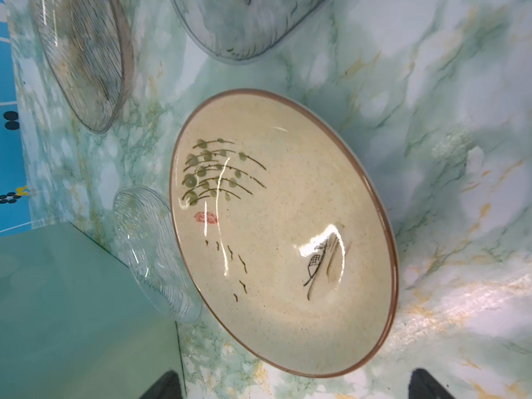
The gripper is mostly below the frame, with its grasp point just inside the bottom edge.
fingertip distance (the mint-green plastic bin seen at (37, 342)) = 11.2 inches
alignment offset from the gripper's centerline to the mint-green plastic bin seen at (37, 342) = 9.2 inches left, 4.4 inches down
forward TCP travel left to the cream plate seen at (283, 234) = 4.2 inches
